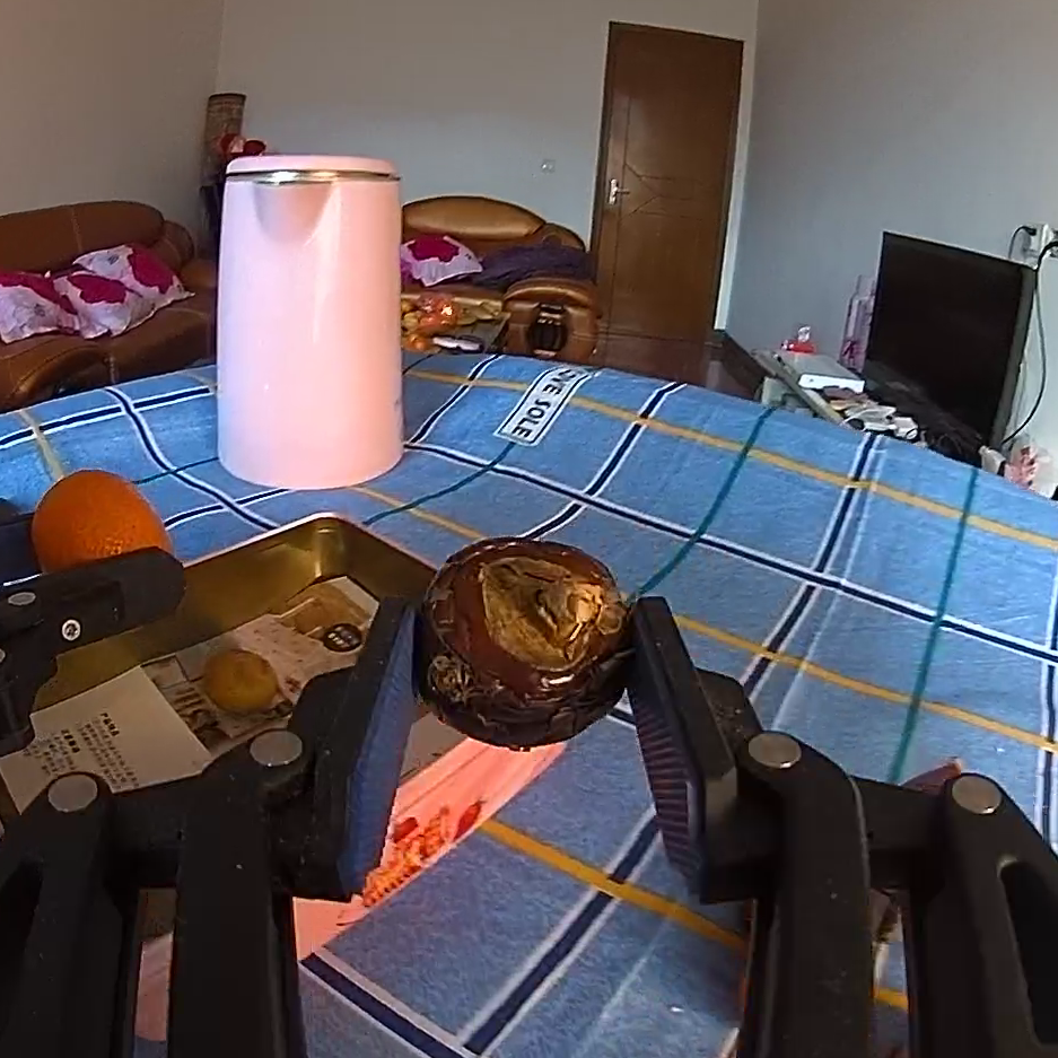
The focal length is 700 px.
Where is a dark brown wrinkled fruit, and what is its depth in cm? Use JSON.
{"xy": [524, 624], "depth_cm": 10.7}
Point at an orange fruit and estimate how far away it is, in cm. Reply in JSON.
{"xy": [92, 517], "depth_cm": 15.4}
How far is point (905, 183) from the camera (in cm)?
206.2
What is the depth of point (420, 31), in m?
3.800
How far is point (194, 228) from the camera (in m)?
3.900
